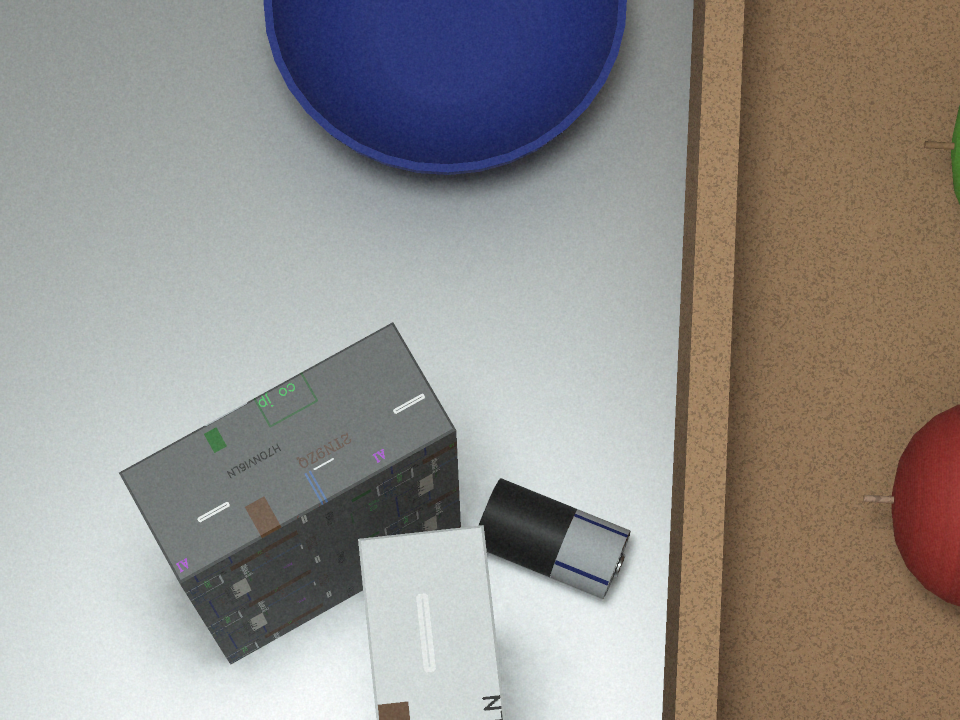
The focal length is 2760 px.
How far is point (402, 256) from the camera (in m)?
1.013
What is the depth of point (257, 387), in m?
1.000
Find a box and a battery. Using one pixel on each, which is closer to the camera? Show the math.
Box: pixel (300, 490), depth ≈ 82.0 cm
Battery: pixel (553, 538), depth ≈ 96.0 cm
Comparison: 82.0 < 96.0
Closer to the camera: box
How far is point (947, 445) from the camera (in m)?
0.926
